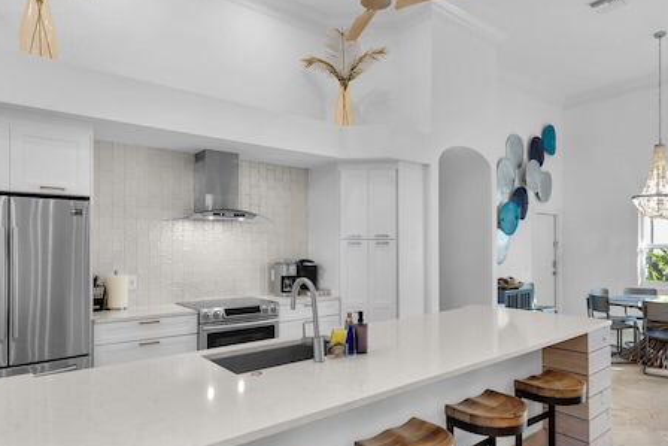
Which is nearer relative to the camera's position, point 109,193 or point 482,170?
point 109,193

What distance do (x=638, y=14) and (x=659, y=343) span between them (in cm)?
352

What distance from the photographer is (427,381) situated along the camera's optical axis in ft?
5.56

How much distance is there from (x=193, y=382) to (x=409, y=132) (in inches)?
134

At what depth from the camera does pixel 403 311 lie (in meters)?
4.55

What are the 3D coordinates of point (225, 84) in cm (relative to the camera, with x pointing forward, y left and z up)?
(445, 99, 128)

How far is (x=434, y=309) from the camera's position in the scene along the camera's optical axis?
15.3ft

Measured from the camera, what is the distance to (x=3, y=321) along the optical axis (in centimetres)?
293

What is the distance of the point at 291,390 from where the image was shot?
63.0 inches

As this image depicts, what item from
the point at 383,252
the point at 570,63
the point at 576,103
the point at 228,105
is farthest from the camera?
the point at 576,103

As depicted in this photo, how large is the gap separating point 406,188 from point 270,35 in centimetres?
202

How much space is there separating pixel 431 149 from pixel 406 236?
923mm

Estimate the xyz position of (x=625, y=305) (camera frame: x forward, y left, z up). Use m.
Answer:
(4.92, -3.21, -0.90)

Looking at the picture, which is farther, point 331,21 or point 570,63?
point 570,63

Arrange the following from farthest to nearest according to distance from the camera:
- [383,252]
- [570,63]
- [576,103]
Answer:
[576,103], [570,63], [383,252]

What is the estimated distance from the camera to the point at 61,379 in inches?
68.6

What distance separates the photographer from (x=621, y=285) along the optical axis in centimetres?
680

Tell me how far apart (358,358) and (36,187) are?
2393mm

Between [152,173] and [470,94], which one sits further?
[470,94]

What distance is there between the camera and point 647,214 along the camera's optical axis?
17.0 ft

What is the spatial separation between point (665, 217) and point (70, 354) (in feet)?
19.6

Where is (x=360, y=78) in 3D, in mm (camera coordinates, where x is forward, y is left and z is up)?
(5100, -293, 1563)

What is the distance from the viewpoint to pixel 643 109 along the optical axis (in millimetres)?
6669
